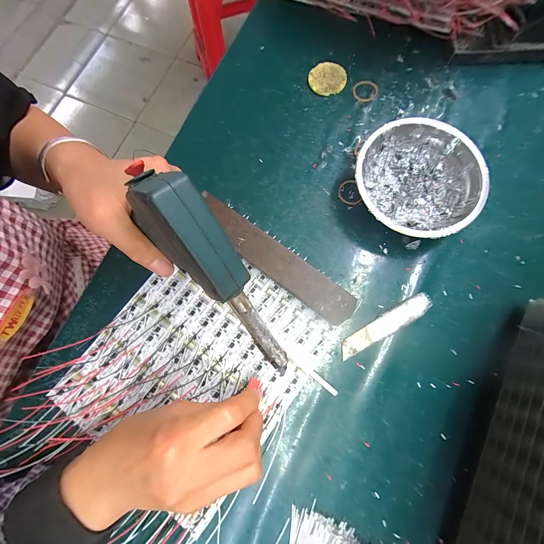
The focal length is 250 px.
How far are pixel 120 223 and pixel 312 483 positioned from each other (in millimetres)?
280

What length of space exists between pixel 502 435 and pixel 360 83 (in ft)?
1.315

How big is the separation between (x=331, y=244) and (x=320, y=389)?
0.151 meters

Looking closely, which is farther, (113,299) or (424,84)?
(424,84)

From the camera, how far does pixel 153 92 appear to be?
1.353m

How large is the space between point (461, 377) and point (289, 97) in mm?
374

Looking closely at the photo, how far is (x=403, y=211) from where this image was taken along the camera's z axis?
10.49 inches

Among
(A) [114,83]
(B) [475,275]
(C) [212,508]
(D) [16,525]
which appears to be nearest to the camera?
(D) [16,525]

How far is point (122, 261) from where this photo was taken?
0.277m

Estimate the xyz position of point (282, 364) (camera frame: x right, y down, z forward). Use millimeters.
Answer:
(9, 77, 205)

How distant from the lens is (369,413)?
0.241m

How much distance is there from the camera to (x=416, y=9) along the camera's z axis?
0.295 metres

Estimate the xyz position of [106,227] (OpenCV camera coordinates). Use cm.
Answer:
(-11.5, -3.1, 17.1)

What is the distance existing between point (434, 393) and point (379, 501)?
111 millimetres

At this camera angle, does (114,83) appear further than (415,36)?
Yes

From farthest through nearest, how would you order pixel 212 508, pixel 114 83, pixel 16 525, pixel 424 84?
pixel 114 83, pixel 424 84, pixel 212 508, pixel 16 525

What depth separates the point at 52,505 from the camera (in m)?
0.167

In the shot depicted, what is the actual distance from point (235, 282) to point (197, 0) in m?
1.343

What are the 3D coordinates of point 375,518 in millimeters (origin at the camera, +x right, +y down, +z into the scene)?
(94, 225, 225)

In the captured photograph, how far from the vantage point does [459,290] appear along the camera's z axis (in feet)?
0.851

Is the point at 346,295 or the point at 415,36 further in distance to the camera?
the point at 415,36

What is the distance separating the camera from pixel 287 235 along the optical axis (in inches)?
10.90

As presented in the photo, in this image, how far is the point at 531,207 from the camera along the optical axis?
27.3 cm
